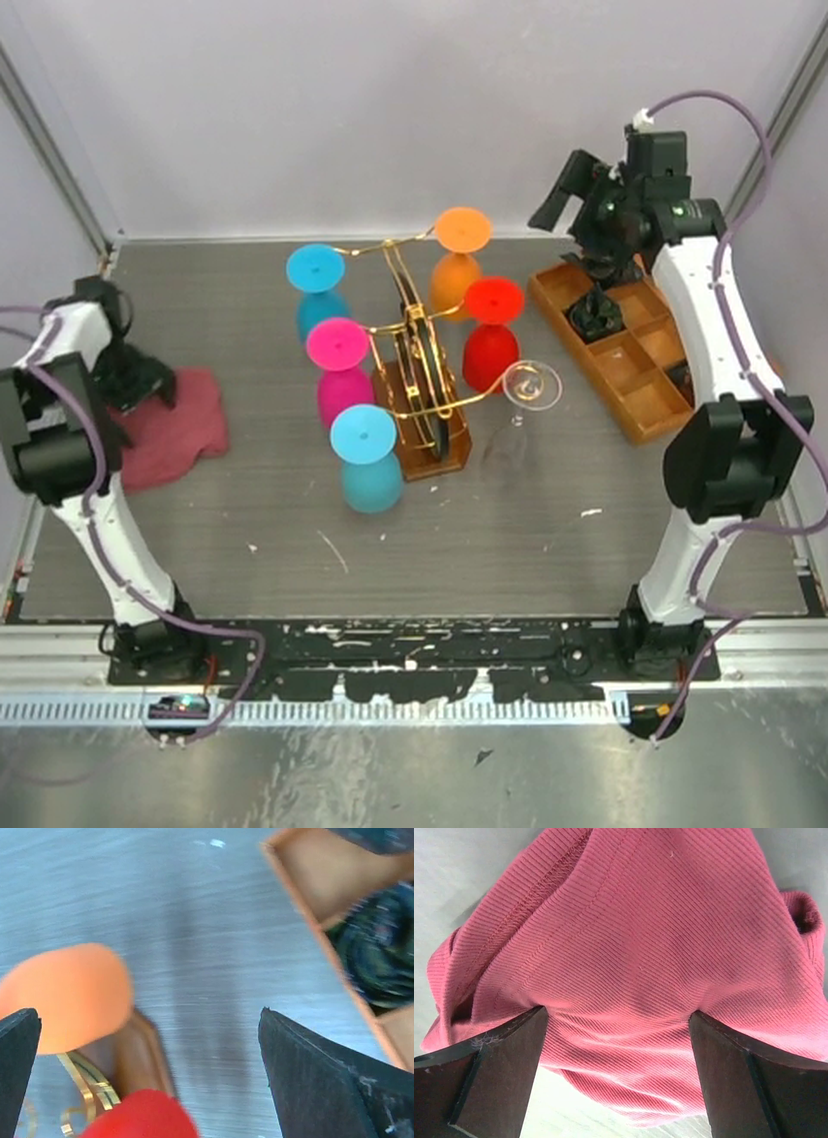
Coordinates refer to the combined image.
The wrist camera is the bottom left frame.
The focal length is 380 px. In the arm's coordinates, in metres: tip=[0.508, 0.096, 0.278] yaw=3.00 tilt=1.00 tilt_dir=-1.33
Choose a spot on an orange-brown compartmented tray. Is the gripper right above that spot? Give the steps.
Orange-brown compartmented tray: pixel (334, 861)
Where the gripper would land: (283, 994)
Gap right in the picture ≈ 0.048 m
Gap up in the picture ≈ 0.120 m
Picture right, in the arm's axes = (cos(yaw), sin(yaw)) = (cos(3.00), sin(3.00)) = (-0.990, 0.141)
Picture up, in the arm's axes = (-sin(yaw), cos(yaw)) = (-0.141, -0.990)
Move = gap right * picture right + gap up * picture up = 0.048 * (-0.990, 0.141) + 0.120 * (-0.141, -0.990) = (-0.064, -0.112) m
Target = tip + move = (0.508, 0.096) + (-0.064, -0.112) = (0.444, -0.016) m
Length of the move = sqrt((-0.064)^2 + (-0.112)^2) = 0.129 m
Lined up (within 0.02 m)? 0.129 >= 0.02, so no
